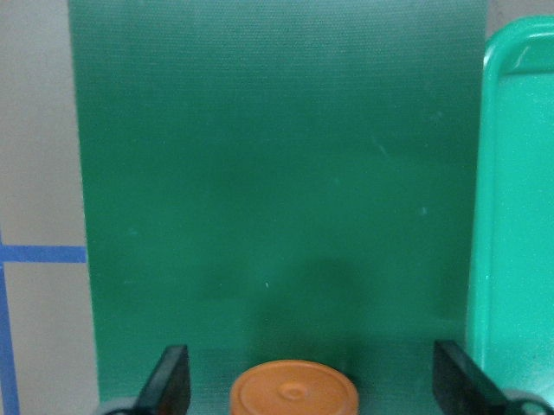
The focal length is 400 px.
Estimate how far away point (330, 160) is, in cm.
15.4
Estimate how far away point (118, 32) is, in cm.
15.0
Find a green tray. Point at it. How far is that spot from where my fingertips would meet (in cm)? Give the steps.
Where the fingertips would meet: at (308, 352), depth ≈ 16.0 cm
Green tray: at (511, 333), depth ≈ 23.2 cm
Forward = object depth − fingertip depth = 23.2 − 16.0 = 7.2 cm
Right of the fingertips ≈ 12.3 cm
Down from the fingertips ≈ 1.5 cm
Straight-line distance = √(forward² + right² + down²) = √(7.2² + 12.3² + 1.5²) = 14.3 cm
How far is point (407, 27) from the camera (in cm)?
14.7
